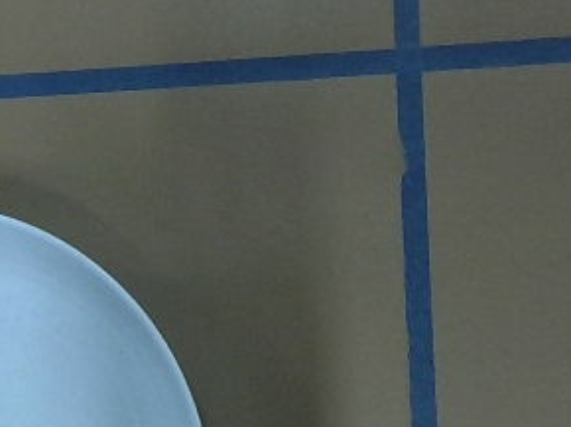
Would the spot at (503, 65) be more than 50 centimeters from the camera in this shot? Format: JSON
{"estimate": false}
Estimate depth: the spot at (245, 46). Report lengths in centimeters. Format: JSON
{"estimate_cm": 37.0}
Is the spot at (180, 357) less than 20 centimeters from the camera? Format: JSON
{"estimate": false}
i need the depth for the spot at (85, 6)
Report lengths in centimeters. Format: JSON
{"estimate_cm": 37.8}
